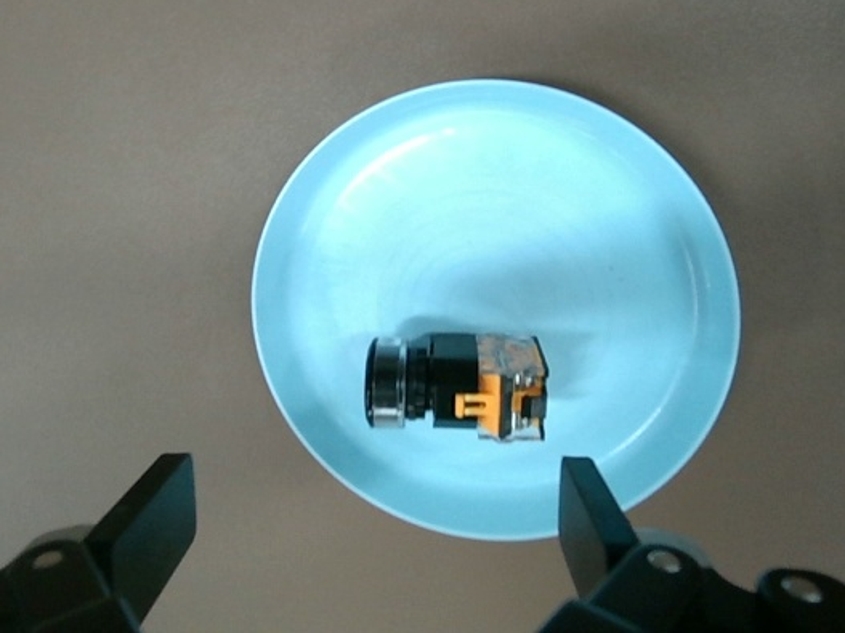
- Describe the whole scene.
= A light blue round plate sits on a plain greyish-brown surface. A black and orange electrical part that looks like a panel switch lies on its side on the plate. Two black gripper fingers reach in from the bottom corners.
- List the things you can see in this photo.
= A round plate, a small switch-like electrical part lying on it, and two dark gripper fingers over a plain surface.
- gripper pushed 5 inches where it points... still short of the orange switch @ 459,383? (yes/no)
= no
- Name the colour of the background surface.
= The background surface is a greyish brown.
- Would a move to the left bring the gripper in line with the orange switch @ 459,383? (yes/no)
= no
